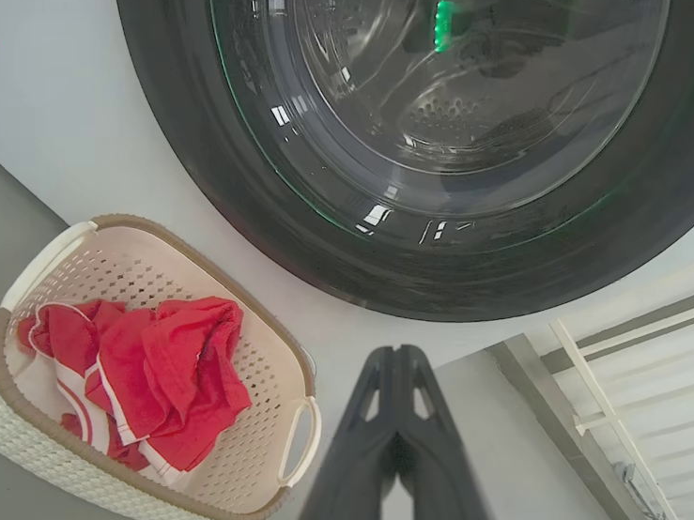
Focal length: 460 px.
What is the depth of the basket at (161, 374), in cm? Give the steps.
Actual span: about 25.7 cm
Edge pixels: (80, 496), (226, 277)
Span in pixels = sqrt((226 - 80)^2 + (496 - 277)^2) = 263 px
Distance = focal length * actual span / span in pixels = 460 * 25.7 / 263 = 45.0 cm
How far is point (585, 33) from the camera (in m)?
0.35
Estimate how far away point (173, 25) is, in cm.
34.4
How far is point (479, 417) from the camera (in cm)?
138.7
